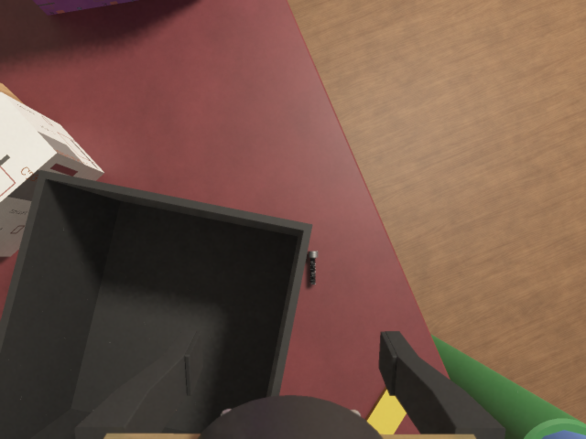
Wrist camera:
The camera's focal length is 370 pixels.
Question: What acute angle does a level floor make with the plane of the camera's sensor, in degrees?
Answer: 5

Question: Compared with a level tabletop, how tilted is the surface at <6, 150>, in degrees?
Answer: 0

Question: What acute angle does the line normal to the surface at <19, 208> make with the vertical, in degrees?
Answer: 90

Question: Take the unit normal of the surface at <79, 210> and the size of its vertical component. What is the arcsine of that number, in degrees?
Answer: 0

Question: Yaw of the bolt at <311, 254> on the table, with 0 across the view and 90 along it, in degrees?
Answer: 89

